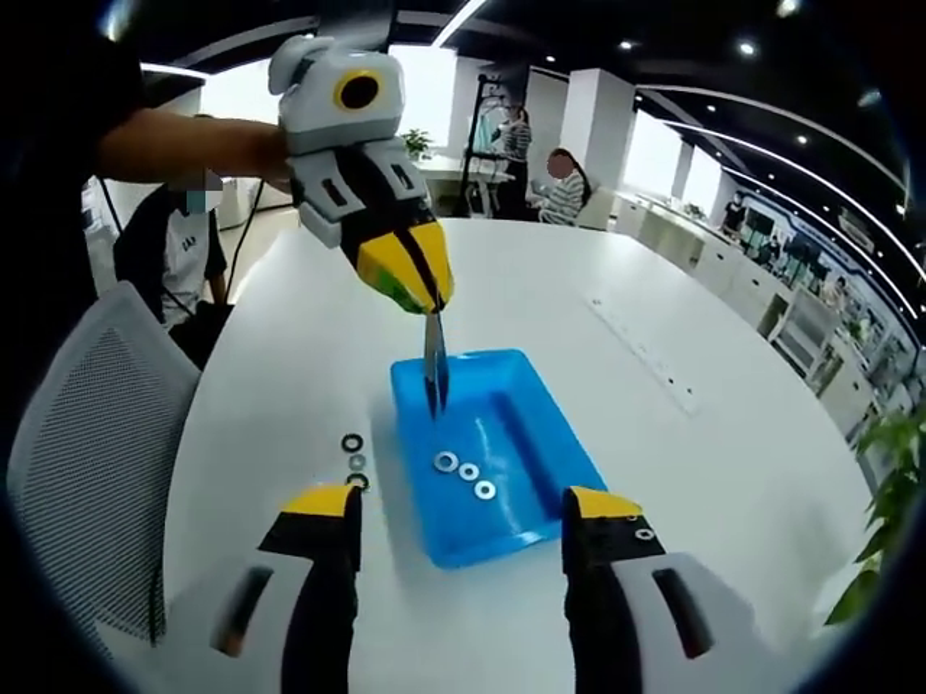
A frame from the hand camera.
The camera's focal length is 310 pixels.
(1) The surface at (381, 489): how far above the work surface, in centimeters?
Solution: The surface at (381, 489) is 0.0 cm above the work surface.
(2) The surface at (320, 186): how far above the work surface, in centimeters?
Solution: Measured up from the work surface, the surface at (320, 186) is at 19.9 cm.
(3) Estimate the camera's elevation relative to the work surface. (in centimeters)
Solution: The camera is 22.5 cm above the work surface.
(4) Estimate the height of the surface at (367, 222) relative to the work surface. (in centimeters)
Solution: Relative to the work surface, the height of the surface at (367, 222) is 17.9 cm.
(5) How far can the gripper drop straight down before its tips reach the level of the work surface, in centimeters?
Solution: To bring its tips level with the work surface, the hand must descend 9.8 cm.
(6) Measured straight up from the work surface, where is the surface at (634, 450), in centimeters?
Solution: The surface at (634, 450) is 0.0 cm above the work surface.
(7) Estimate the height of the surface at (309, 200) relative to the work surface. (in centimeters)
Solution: Measured up from the work surface, the surface at (309, 200) is at 19.2 cm.
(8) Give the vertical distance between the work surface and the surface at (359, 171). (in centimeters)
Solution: The surface at (359, 171) is 20.3 cm above the work surface.
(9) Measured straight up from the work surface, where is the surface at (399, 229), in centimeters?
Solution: Measured up from the work surface, the surface at (399, 229) is at 17.4 cm.
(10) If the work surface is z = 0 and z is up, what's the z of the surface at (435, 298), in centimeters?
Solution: The surface at (435, 298) is 14.6 cm above the work surface.
